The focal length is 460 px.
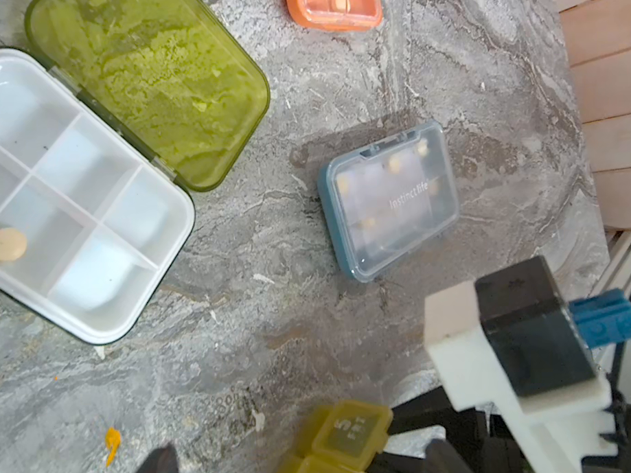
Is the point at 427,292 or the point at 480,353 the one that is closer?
the point at 480,353

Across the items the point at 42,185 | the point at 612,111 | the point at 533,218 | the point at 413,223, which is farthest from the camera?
the point at 612,111

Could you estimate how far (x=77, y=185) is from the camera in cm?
16.5

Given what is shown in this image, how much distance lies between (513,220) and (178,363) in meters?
0.319

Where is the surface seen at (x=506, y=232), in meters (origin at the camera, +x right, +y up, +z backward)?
(0.164, 0.004, -0.406)

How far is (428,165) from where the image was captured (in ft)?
0.982

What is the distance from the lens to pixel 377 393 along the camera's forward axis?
0.293 m

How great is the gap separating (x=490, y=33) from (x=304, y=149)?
246mm

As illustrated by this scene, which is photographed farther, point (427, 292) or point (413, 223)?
point (427, 292)

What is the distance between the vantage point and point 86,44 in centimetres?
18.1

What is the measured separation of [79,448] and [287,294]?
112mm

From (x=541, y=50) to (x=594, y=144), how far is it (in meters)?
0.210

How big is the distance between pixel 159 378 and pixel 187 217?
66mm

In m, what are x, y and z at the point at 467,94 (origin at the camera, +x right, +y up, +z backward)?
(0.123, 0.109, -0.373)

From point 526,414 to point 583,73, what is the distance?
57.1 centimetres

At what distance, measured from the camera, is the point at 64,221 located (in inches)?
6.28

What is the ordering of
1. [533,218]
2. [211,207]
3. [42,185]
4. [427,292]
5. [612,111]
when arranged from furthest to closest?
1. [612,111]
2. [533,218]
3. [427,292]
4. [211,207]
5. [42,185]

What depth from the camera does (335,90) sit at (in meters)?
0.277

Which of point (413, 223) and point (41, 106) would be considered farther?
point (413, 223)

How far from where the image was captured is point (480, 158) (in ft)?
1.256

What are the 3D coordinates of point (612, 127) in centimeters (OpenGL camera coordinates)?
(37.7, 13.2, -59.4)

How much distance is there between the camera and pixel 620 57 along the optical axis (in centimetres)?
55.9

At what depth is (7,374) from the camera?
0.544 feet
